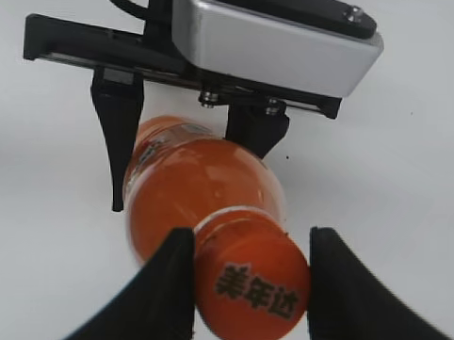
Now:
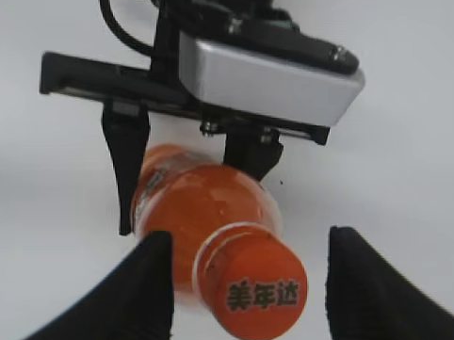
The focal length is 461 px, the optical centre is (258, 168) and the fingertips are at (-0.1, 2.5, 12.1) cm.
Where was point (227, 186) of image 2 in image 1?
[225, 163]
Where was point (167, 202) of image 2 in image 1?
[158, 180]
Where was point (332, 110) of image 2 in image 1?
[344, 79]
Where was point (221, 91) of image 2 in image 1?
[220, 56]
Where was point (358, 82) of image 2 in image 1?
[375, 46]
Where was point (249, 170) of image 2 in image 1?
[251, 146]
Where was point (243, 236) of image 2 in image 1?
[240, 223]
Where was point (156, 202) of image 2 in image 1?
[146, 178]
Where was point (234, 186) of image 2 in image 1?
[233, 163]
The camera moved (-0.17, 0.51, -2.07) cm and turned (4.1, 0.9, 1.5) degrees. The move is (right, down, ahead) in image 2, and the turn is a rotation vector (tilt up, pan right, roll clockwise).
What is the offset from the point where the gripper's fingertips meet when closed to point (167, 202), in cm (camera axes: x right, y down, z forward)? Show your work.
Match in image 1: (158, 180)
Lens distortion: small
Without the rotation = (158, 180) rotated by (-4.1, -0.9, -1.5) degrees = (151, 216)
Shift in x = 151 − 167 = -16 px
Pixels from centre = 151 − 258 = -107 px
Depth = (focal length × move right − pixels from centre × move ahead) ÷ shift = (461 × (-0.17) − (-107) × (-2.07)) ÷ (-16) = (-78.37 − 221.49) ÷ (-16) = -299.86 ÷ (-16) = 18.7 cm
Right of the camera = (x − centre x) × depth ÷ focal length = (167 − 258) × 18.7 ÷ 461 = -3.7 cm
Down from the camera = (y − centre y) × depth ÷ focal length = (202 − 168) × 18.7 ÷ 461 = 1.4 cm
From the fingertips = (right, down, depth) − fingertips = (-3.7, 1.4, 18.7) − (-0.1, 2.5, 12.1) = (-3.6, -1.1, 6.6) cm
Between the fingers? no
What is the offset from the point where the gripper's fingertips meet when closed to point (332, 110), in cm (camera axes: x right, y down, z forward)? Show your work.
Match in image 1: (344, 79)
Lens distortion: small
Without the rotation = (344, 79) rotated by (-4.1, -0.9, -1.5) degrees = (334, 111)
Shift in x = 334 − 332 = 2 px, too small to triangulate
Depth ≈ 19.2 cm
Right of the camera = (x − centre x) × depth ÷ focal length = (332 − 258) × 19.2 ÷ 461 = 3.1 cm
Down from the camera = (y − centre y) × depth ÷ focal length = (110 − 168) × 19.2 ÷ 461 = -2.4 cm
From the fingertips = (right, down, depth) − fingertips = (3.1, -2.4, 19.2) − (-0.1, 2.5, 12.1) = (3.2, -4.9, 7.1) cm
Between the fingers? no
